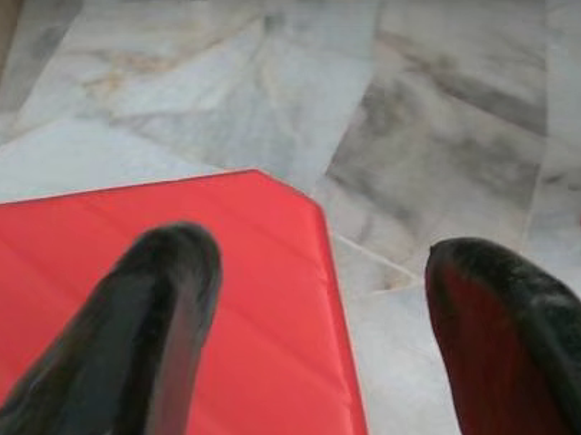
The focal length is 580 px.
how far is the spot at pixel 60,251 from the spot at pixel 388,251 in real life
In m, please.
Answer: approximately 0.550 meters
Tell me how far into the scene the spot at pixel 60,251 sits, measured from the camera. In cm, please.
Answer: approximately 33.8 centimeters
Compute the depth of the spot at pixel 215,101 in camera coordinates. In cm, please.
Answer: approximately 98.6 centimeters
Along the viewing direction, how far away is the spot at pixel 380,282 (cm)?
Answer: approximately 78.8 centimeters
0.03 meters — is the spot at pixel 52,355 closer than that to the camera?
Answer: no
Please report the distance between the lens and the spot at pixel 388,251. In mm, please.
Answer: approximately 814 millimeters
